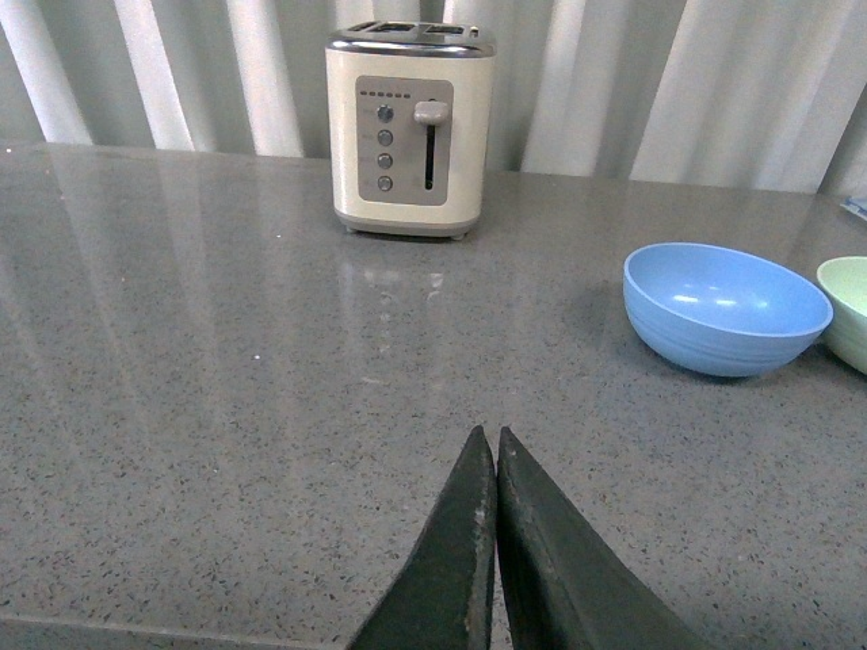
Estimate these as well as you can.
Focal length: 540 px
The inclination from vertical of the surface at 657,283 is 29°.
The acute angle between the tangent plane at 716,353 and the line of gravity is 19°.
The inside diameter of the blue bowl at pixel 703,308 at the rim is 12.9 centimetres.
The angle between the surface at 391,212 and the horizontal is 88°.
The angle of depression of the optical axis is 32°.
